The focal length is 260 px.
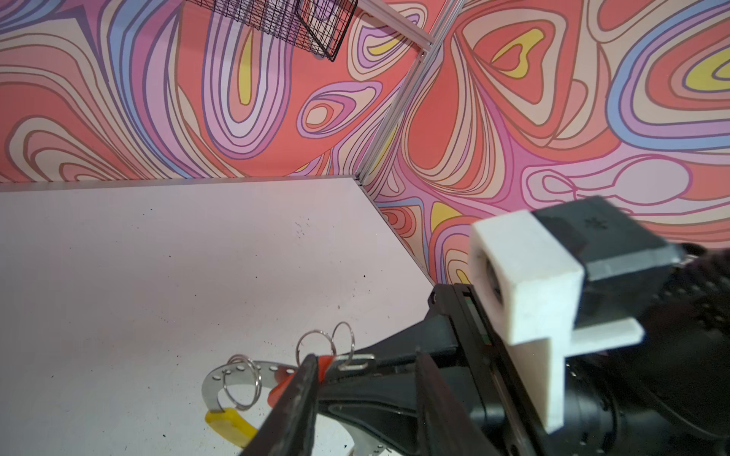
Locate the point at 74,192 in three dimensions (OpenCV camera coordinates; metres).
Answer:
(-0.522, -0.053, 0.454)

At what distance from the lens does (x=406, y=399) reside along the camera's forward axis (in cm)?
11.4

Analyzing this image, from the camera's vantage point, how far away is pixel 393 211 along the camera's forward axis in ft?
3.000

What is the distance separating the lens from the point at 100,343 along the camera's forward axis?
34.6 centimetres

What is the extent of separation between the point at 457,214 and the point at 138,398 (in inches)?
28.97

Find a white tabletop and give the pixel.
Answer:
(158, 276)

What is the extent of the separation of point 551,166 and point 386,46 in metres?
0.493

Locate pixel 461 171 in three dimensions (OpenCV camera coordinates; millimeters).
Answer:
(265, -137, 722)

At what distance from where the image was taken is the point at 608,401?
12.4 cm

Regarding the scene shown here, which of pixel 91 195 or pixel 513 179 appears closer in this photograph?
pixel 91 195

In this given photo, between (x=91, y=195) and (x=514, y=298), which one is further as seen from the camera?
(x=91, y=195)

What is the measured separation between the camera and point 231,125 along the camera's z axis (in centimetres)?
59.0

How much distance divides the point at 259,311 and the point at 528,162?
2.169 ft

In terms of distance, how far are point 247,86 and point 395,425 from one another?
0.626 m

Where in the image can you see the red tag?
(276, 394)

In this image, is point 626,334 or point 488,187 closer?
point 626,334

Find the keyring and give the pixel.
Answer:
[258, 376]

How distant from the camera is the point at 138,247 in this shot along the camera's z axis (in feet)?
1.460

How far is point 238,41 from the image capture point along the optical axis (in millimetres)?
490

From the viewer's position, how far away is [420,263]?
2.822 feet
